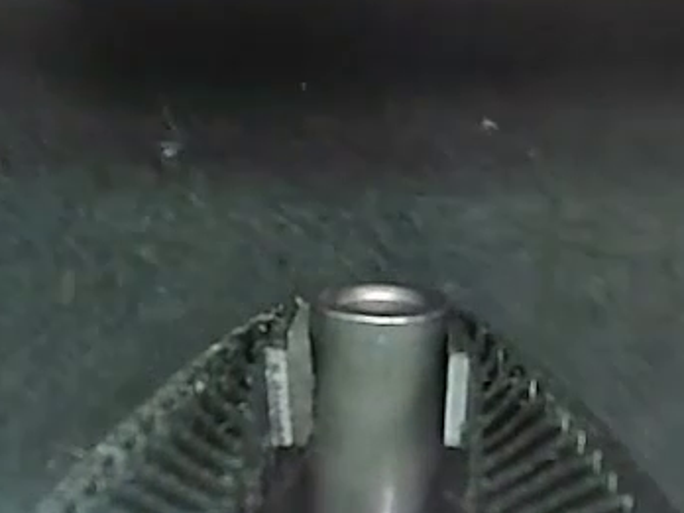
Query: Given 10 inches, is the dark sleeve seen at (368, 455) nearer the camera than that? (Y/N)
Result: Y
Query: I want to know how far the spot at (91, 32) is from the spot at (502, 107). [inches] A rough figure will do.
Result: 3 inches
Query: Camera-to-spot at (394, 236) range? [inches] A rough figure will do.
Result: 6 inches
